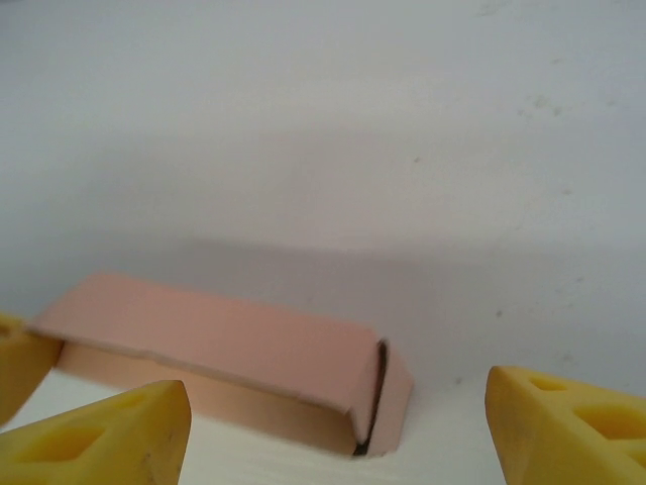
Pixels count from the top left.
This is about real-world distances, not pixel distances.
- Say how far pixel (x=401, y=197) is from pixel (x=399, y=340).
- 10.3 cm.
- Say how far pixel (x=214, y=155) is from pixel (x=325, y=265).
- 15.5 cm.
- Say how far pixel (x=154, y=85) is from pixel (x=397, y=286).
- 34.2 cm.
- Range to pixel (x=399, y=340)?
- 24.1 cm.
